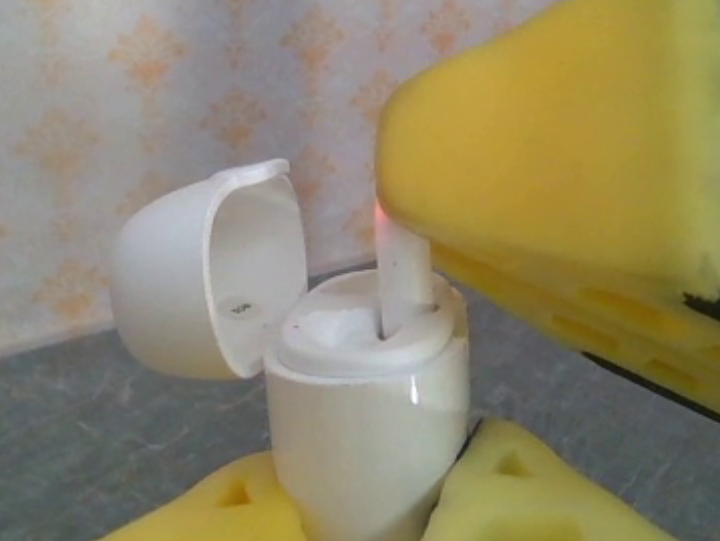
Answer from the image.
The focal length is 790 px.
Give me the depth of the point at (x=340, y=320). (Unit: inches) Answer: 3.4 inches.
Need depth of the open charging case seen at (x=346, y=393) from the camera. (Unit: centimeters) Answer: 7.3 centimeters.
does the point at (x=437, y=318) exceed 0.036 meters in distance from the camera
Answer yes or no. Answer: Yes.
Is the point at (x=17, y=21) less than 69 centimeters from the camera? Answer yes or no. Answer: Yes.
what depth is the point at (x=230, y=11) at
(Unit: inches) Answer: 23.5 inches.
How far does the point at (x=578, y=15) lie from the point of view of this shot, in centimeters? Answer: 7.4 centimeters.
